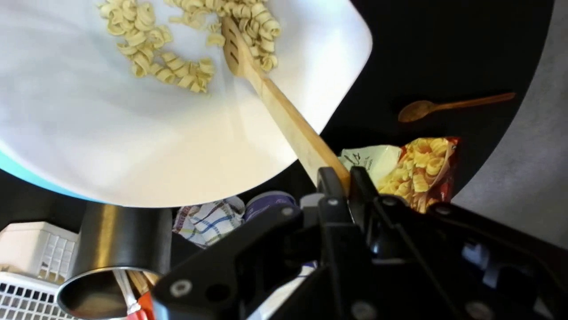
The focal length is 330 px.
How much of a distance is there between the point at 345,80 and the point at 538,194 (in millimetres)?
2761

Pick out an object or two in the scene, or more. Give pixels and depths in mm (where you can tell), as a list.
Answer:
- wooden spoon (417, 111): 544 mm
- slotted wooden spatula (284, 111)

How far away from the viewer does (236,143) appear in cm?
36.8

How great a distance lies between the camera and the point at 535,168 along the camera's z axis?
7.046 feet

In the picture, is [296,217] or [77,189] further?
[77,189]

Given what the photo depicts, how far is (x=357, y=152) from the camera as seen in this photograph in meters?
0.542

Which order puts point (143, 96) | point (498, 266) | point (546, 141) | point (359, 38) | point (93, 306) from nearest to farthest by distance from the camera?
point (498, 266)
point (359, 38)
point (143, 96)
point (93, 306)
point (546, 141)

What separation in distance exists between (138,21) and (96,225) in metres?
0.287

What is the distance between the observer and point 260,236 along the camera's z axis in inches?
4.19

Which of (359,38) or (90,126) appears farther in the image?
(90,126)

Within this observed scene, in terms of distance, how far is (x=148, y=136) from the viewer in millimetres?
365

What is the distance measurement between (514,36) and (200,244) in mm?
642

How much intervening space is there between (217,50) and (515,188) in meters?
2.543

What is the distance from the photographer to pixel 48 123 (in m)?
0.292

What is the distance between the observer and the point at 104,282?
49.2cm

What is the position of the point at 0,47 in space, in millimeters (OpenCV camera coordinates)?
(-220, -87, 252)

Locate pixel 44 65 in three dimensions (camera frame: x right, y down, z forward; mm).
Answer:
(-218, -86, 294)

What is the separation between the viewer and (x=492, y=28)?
475mm
